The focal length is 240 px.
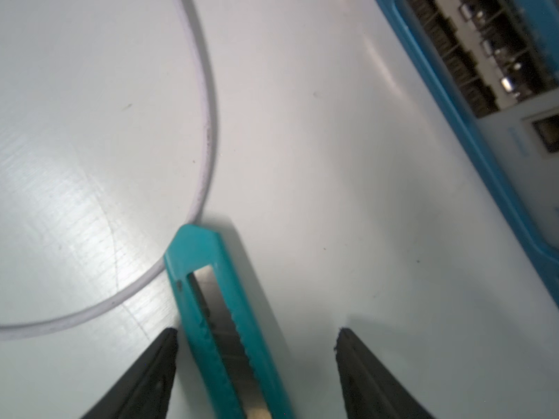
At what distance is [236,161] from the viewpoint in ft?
0.329

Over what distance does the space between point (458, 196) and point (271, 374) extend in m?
0.110

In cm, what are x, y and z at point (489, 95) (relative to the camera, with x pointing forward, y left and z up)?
(10.0, -8.1, 4.1)

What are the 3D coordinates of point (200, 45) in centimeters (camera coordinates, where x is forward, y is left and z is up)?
(9.8, 3.5, 6.6)

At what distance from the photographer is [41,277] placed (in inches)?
3.40

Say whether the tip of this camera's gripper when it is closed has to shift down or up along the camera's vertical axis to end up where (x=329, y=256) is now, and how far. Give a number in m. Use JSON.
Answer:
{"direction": "up", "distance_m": 0.030}

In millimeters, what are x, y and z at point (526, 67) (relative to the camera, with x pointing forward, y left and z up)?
(86, -81, 44)

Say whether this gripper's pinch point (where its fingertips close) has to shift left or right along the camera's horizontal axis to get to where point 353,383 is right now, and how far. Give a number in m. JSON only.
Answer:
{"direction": "right", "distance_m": 0.034}

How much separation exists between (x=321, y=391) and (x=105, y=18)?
17.6 cm

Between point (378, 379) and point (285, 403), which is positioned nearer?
point (378, 379)

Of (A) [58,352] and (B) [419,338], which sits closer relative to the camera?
(A) [58,352]

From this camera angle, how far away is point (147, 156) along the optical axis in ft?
0.309

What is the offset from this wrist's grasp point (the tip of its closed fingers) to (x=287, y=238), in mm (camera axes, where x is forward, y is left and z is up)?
(8, -12, 38)

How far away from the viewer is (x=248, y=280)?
0.329ft

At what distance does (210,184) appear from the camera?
9.8cm

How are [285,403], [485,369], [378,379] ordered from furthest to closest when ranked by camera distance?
[485,369], [285,403], [378,379]

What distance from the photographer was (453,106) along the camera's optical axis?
0.112 metres

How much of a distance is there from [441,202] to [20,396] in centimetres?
19.3

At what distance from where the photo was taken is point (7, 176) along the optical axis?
85 millimetres

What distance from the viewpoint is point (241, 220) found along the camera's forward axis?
0.100 meters

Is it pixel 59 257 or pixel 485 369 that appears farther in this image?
pixel 485 369

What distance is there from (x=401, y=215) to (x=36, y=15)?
0.177 m

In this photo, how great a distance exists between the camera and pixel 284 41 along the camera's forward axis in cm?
10.5

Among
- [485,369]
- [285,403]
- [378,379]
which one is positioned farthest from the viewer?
[485,369]

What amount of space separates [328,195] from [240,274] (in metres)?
0.050

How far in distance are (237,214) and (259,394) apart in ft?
0.226

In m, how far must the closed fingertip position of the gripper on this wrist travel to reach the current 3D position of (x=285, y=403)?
0.026
